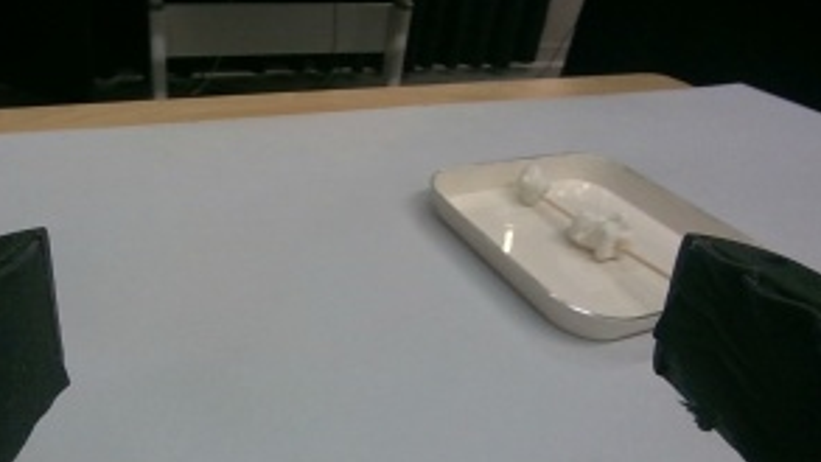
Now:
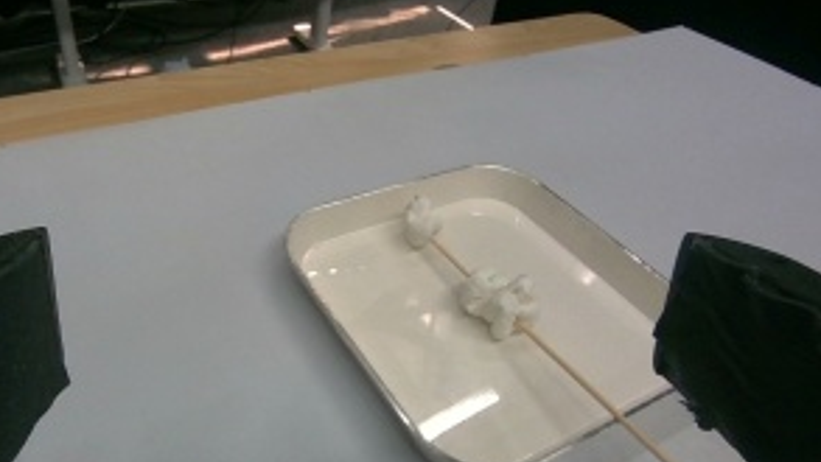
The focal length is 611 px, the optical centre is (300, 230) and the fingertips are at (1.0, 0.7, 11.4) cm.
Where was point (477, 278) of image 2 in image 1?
[583, 216]
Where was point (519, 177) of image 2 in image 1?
[608, 163]
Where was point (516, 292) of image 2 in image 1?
[617, 221]
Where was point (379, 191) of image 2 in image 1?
[497, 165]
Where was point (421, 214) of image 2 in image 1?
[534, 176]
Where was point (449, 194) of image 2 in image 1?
[552, 173]
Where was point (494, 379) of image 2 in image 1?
[601, 285]
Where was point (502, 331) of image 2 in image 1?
[605, 253]
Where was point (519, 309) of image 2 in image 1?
[619, 234]
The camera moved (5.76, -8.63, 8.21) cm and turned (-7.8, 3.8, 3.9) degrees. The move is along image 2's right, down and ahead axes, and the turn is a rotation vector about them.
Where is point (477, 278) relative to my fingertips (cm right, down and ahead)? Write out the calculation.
Match in image 1: (583, 216)
Lens distortion: small
Without the rotation = (583, 216) rotated by (7.8, -3.8, -3.9) degrees = (534, 116)
Disparity in y = 116 − 278 = -162 px
Pixels from centre = 116 − 230 = -114 px
Depth = (focal length × move down − pixels from centre × move ahead) / disparity = (611 × (-8.63) − (-114) × 8.21) / (-162) = (-5272.93 − (-935.94)) / (-162) = -4336.99 / (-162) = 26.8 cm
Right of the camera = (x − centre x) × depth / focal length = (477 − 300) × 26.8 / 611 = 7.8 cm
Down from the camera = (y − centre y) × depth / focal length = (278 − 230) × 26.8 / 611 = 2.1 cm
From the fingertips = (right, down, depth) − fingertips = (7.8, 2.1, 26.8) − (1.0, 0.7, 11.4) = (6.8, 1.4, 15.4) cm
Would the fingertips close on that exact spot? no
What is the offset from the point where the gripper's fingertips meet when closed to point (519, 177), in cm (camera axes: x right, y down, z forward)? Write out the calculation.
Match in image 1: (608, 163)
Lens distortion: small
Without the rotation = (608, 163) rotated by (7.8, -3.8, -3.9) degrees = (558, 61)
Disparity in y = 61 − 177 = -116 px
Pixels from centre = 61 − 230 = -169 px
Depth = (focal length × move down − pixels from centre × move ahead) / disparity = (611 × (-8.63) − (-169) × 8.21) / (-116) = (-5272.93 − (-1387.49)) / (-116) = -3885.44 / (-116) = 33.5 cm
Right of the camera = (x − centre x) × depth / focal length = (519 − 300) × 33.5 / 611 = 12.0 cm
Down from the camera = (y − centre y) × depth / focal length = (177 − 230) × 33.5 / 611 = -2.9 cm
From the fingertips = (right, down, depth) − fingertips = (12.0, -2.9, 33.5) − (1.0, 0.7, 11.4) = (11.0, -3.6, 22.1) cm
Would the fingertips close on that exact spot? no
